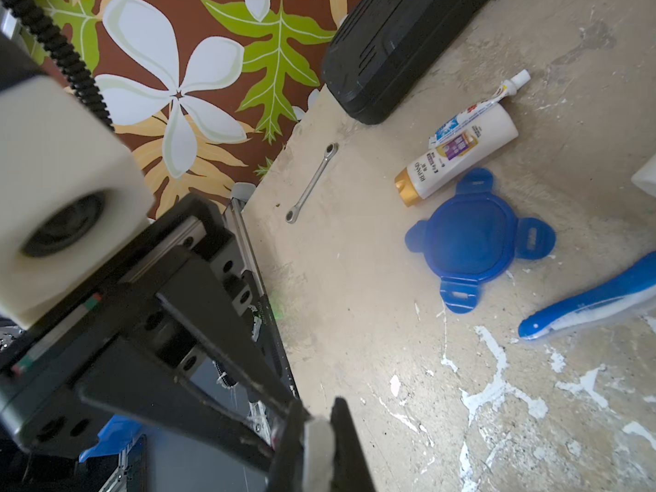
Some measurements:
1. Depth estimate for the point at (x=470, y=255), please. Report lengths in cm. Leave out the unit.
29.3
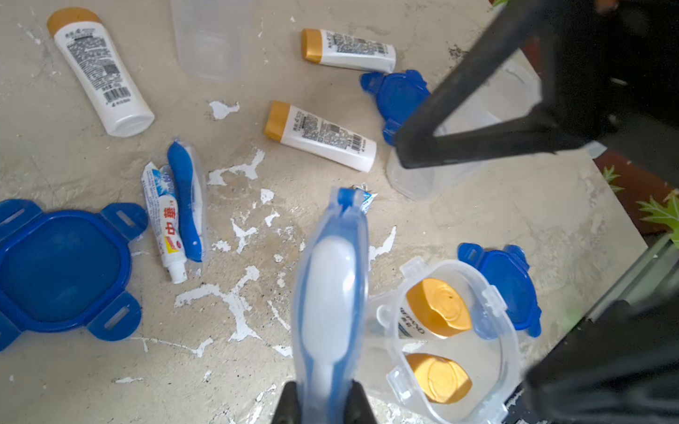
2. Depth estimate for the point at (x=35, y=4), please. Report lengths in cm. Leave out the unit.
28.4
